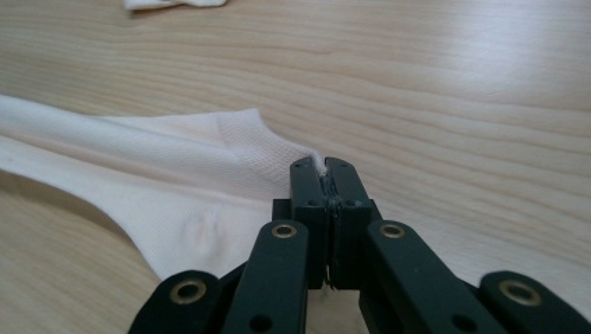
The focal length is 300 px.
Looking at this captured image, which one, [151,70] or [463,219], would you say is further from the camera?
[151,70]

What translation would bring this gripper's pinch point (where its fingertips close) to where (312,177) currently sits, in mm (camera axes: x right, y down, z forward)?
(-3, -3, -22)

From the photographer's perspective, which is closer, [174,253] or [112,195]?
[174,253]

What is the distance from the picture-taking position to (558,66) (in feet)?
0.48

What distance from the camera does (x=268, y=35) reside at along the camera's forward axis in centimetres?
19.7

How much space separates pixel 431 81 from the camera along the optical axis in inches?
6.05

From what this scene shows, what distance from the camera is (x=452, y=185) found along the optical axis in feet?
0.41

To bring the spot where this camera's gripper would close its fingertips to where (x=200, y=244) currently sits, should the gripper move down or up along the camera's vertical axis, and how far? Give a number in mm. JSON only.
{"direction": "down", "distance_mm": 21}

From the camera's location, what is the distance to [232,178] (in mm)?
119

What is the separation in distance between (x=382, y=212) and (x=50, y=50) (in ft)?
0.90

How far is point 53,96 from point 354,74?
198 millimetres

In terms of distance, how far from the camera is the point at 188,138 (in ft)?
0.47

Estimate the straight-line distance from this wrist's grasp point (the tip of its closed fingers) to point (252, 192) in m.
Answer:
0.03

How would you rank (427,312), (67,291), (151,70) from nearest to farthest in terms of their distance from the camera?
1. (427,312)
2. (67,291)
3. (151,70)

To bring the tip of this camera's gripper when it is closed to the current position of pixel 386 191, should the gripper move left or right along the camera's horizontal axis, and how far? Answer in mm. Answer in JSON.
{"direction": "right", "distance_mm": 30}

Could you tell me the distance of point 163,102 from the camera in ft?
0.59

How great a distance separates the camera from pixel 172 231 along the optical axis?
11.4cm

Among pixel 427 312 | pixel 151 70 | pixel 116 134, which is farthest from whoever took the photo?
pixel 151 70

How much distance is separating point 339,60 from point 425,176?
8.5cm

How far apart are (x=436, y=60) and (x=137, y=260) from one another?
173 millimetres

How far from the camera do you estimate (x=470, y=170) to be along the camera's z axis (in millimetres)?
126

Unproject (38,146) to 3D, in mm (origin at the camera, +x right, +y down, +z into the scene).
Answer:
(-146, -11, 171)

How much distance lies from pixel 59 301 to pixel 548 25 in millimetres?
270

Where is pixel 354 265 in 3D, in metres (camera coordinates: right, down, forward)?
(0.015, 0.025, 0.077)

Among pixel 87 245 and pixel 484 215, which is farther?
pixel 87 245

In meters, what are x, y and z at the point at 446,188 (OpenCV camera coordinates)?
(0.062, 0.009, 0.123)

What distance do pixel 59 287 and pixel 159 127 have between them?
85 millimetres
